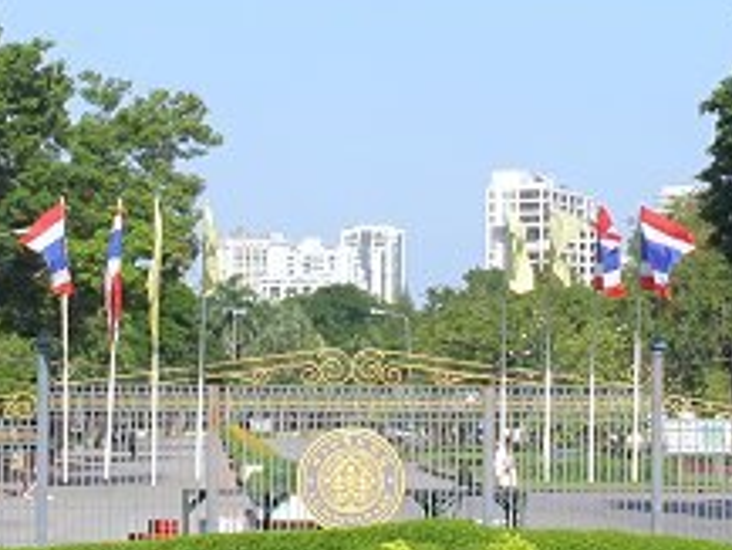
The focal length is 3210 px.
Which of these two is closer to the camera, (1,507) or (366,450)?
(366,450)

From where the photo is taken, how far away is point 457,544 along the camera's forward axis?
25170 millimetres

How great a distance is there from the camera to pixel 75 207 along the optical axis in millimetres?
61647

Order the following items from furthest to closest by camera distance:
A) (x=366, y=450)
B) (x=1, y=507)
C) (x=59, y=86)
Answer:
1. (x=59, y=86)
2. (x=1, y=507)
3. (x=366, y=450)

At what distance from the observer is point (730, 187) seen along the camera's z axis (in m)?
48.2

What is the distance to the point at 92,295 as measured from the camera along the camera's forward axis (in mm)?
62704

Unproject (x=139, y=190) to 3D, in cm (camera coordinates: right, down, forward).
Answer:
(-439, -164, 6241)

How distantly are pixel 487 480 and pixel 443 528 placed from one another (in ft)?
9.99

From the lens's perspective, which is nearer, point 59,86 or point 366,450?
point 366,450

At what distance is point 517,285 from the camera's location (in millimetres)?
39768

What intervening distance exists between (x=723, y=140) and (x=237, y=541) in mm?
23099

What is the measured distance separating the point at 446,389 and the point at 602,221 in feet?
15.0

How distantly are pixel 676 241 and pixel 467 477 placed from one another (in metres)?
3.46

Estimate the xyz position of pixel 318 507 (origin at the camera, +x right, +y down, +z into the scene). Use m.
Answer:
(-0.42, 2.04, 28.22)

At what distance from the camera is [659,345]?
28.2 meters

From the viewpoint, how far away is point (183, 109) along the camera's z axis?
64611mm

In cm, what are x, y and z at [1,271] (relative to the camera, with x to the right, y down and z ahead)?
(-725, -7, 6391)

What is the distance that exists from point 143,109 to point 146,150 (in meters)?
0.82

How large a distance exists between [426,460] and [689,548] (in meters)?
4.95

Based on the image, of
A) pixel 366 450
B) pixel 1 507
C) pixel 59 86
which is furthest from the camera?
pixel 59 86

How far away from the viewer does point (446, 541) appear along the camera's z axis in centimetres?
2537

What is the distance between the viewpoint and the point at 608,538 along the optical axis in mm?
26415
